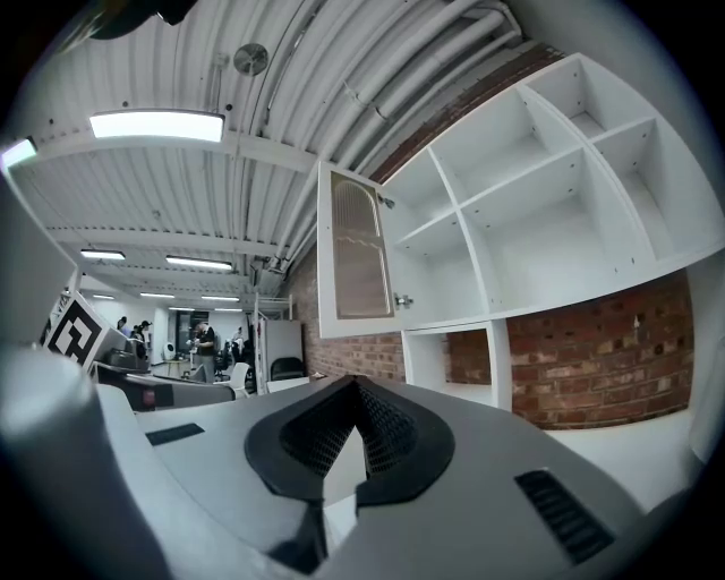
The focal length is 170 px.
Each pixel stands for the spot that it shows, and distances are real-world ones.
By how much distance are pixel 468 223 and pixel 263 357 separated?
2428 millimetres

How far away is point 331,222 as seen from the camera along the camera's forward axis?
20.43 inches

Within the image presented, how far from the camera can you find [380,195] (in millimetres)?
696

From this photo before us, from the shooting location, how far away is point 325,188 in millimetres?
543

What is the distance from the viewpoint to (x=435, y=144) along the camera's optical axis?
49.8 centimetres

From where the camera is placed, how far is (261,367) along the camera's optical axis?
214.5 cm

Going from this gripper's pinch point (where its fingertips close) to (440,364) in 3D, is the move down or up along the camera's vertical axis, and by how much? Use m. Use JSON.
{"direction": "down", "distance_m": 0.253}

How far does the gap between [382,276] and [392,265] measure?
2.92 inches

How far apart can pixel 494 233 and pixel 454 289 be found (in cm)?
26.4

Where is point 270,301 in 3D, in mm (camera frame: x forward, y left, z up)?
(2743, 1596, -210)

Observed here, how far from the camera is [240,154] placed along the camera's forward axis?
3.346 feet

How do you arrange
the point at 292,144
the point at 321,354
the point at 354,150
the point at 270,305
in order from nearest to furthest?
the point at 354,150 < the point at 292,144 < the point at 321,354 < the point at 270,305

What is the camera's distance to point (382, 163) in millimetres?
1218

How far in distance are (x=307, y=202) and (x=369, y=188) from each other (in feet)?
4.911

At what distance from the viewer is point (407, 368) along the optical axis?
1.801 feet

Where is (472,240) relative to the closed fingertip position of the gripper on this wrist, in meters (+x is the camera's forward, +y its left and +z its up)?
(0.310, -0.312, 0.189)

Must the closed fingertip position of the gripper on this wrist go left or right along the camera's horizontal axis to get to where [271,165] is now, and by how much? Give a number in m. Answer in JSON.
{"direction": "left", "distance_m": 0.937}

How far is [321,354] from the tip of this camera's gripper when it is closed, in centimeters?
191.8

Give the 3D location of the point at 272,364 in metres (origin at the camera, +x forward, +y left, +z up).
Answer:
(1.965, 1.167, -0.965)

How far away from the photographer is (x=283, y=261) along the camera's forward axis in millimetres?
2728

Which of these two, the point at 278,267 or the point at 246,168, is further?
the point at 278,267

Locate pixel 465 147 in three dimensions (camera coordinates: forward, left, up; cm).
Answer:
(48.8, -39.4, 54.8)

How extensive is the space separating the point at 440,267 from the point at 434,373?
439mm

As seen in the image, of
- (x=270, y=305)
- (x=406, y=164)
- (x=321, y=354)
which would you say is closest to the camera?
(x=406, y=164)

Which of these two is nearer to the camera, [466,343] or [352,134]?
[466,343]

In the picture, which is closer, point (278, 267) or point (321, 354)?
point (321, 354)

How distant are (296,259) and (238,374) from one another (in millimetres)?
2119
